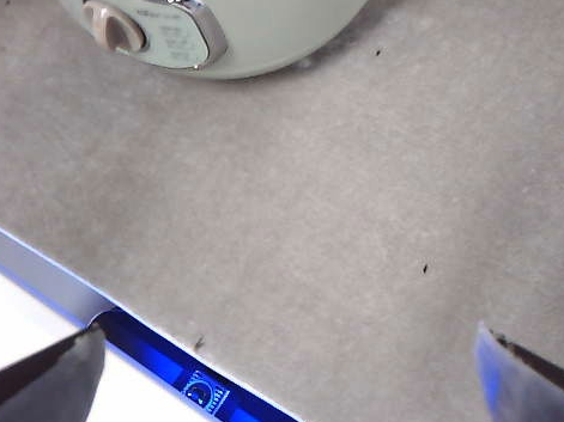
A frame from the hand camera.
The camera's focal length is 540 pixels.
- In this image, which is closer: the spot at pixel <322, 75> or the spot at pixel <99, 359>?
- The spot at pixel <99, 359>
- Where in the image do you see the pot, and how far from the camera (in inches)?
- <268, 10>, 12.9 in
